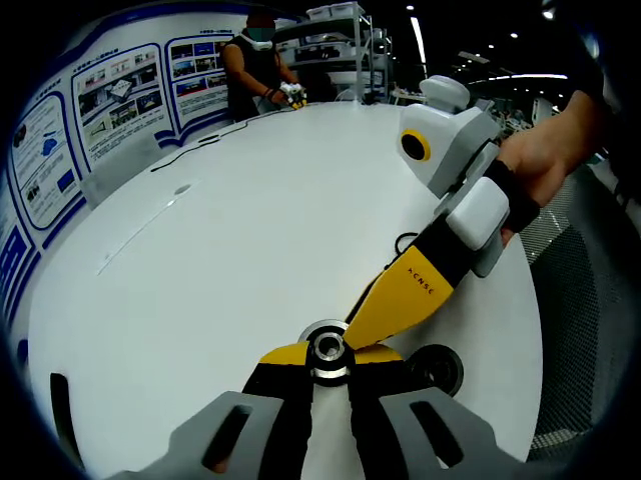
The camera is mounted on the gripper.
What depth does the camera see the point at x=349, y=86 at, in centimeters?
It's 207.6 cm away.
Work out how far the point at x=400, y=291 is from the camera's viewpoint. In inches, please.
3.6 in.
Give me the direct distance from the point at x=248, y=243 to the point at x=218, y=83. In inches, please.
approx 102.0 in
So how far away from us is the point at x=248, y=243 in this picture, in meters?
Depth: 0.227 m.
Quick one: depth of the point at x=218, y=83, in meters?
1.656 m.
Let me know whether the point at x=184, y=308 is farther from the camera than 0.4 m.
no
